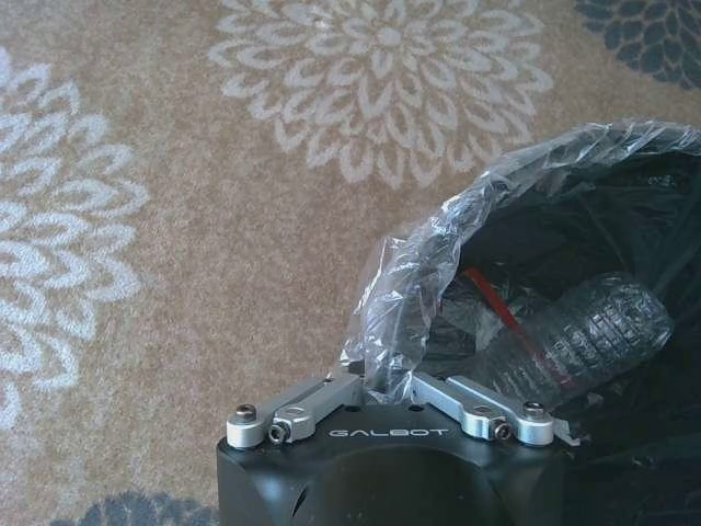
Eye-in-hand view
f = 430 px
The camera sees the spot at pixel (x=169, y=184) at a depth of 45.8 cm.
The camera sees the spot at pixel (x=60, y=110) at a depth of 46.3 cm.
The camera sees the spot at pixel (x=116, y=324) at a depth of 41.2 cm.
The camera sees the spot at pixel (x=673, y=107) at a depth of 58.8 cm.
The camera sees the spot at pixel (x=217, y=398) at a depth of 40.9 cm.
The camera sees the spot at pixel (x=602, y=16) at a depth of 61.7 cm.
